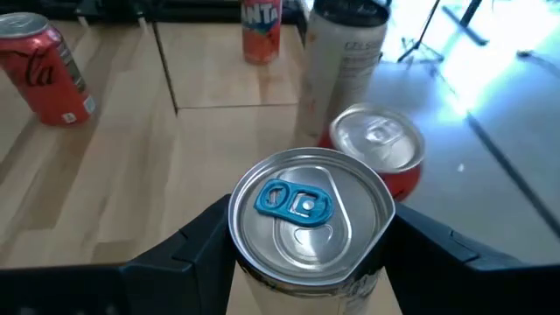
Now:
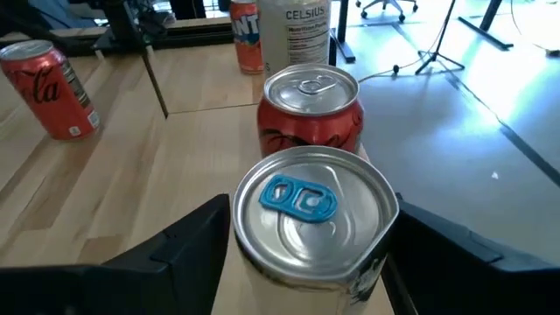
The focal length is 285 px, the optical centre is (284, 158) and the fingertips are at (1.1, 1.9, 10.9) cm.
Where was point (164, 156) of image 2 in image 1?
[180, 156]
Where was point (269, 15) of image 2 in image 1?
[325, 42]
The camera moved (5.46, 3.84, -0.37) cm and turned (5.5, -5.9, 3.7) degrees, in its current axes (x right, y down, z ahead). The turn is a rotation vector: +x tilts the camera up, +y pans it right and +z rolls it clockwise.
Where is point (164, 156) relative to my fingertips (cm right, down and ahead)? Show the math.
In image 1: (180, 156)
Lens distortion: small
Corrected for the turn = (180, 156) rotated by (-5.5, 5.9, -3.7) degrees = (213, 189)
Disparity in x = 213 − 164 = 49 px
Pixels from centre = 213 − 284 = -71 px
Depth = (focal length × move right − pixels from centre × move ahead) ÷ disparity = (285 × 5.46 − (-71) × (-0.37)) ÷ 49 = (1556.1 − 26.27) ÷ 49 = 1529.83 ÷ 49 = 31.2 cm
Right of the camera = (x − centre x) × depth ÷ focal length = (164 − 284) × 31.2 ÷ 285 = -13.1 cm
Down from the camera = (y − centre y) × depth ÷ focal length = (156 − 158) × 31.2 ÷ 285 = -0.2 cm
Offset = (right, down, depth) − fingertips = (-13.1, -0.2, 31.2) − (1.1, 1.9, 10.9) = (-14.2, -2.1, 20.3) cm
Between the fingers? no
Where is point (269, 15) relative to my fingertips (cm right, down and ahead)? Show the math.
In image 1: (325, 42)
Lens distortion: small
Corrected for the turn = (325, 42) rotated by (-5.5, 5.9, -3.7) degrees = (347, 68)
Disparity in x = 347 − 269 = 78 px
Pixels from centre = 347 − 284 = 63 px
Depth = (focal length × move right − pixels from centre × move ahead) ÷ disparity = (285 × 5.46 − 63 × (-0.37)) ÷ 78 = (1556.1 − (-23.31)) ÷ 78 = 1579.41 ÷ 78 = 20.2 cm
Right of the camera = (x − centre x) × depth ÷ focal length = (269 − 284) × 20.2 ÷ 285 = -1.1 cm
Down from the camera = (y − centre y) × depth ÷ focal length = (15 − 158) × 20.2 ÷ 285 = -10.1 cm
Offset = (right, down, depth) − fingertips = (-1.1, -10.1, 20.2) − (1.1, 1.9, 10.9) = (-2.2, -12.0, 9.3) cm
Between the fingers? no
